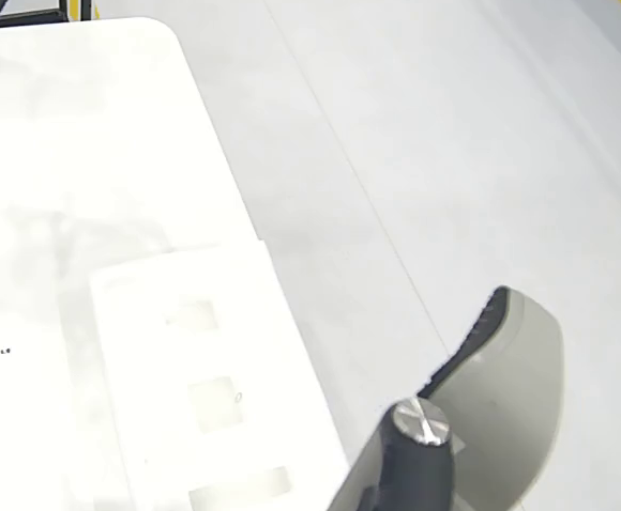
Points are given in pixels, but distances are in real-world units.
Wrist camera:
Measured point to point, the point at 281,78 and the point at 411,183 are 51.0 cm apart.
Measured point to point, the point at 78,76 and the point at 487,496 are 70.2 cm apart.
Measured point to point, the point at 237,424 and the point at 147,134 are 37.8 cm apart.
